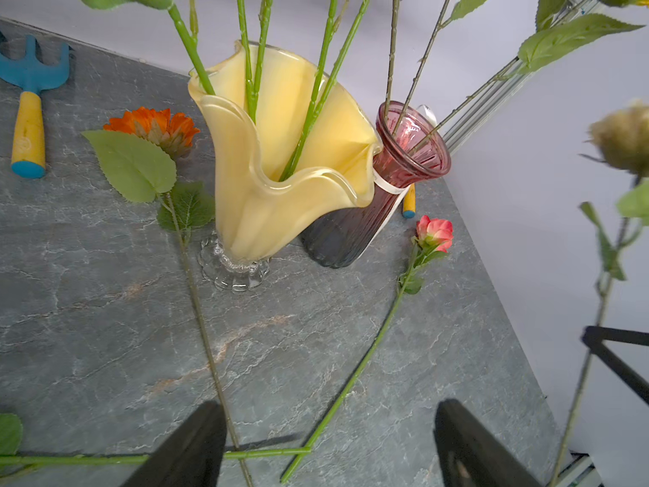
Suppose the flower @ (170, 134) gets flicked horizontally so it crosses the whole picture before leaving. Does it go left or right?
right
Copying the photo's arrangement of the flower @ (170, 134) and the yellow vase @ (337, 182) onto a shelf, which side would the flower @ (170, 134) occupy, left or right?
left
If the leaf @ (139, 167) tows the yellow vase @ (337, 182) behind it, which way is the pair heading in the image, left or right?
left
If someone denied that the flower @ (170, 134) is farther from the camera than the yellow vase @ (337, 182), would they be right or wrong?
wrong
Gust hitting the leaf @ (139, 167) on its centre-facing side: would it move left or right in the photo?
left
